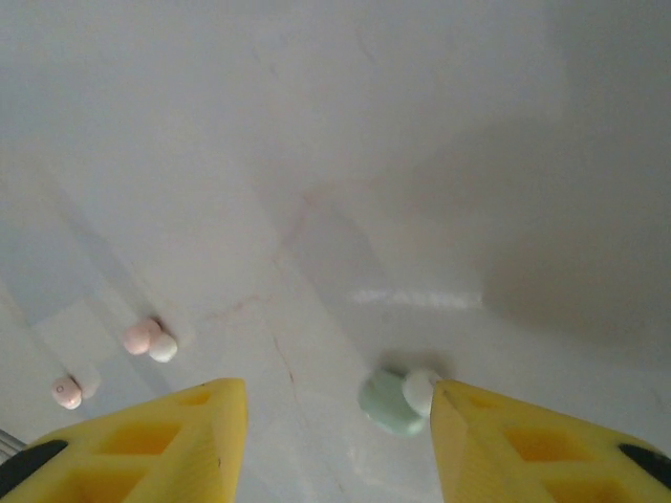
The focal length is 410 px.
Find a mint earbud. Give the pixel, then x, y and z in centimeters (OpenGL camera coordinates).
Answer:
[396,400], at (2.0, -4.6, -12.5)

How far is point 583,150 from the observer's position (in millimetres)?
80

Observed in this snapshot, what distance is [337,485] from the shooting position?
6.90 inches

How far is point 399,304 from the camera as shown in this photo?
11.8 centimetres

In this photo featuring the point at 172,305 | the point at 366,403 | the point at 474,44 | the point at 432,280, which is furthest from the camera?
the point at 172,305

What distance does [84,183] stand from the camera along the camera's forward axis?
177 mm

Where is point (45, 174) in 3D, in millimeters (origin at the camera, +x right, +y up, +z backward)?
(-135, 36, -192)

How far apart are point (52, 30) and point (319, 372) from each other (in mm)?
155

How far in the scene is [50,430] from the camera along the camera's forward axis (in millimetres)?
395

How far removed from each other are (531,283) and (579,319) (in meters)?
0.013

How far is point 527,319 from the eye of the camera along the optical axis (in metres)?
0.100

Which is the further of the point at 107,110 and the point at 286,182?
the point at 107,110

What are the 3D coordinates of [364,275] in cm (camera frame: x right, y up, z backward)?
(0.9, -0.7, -12.0)

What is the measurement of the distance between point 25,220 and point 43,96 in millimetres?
90

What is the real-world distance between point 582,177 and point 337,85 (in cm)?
5.8

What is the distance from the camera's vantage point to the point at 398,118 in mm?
96

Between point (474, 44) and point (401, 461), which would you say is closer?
point (474, 44)

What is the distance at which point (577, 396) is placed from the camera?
0.102 m
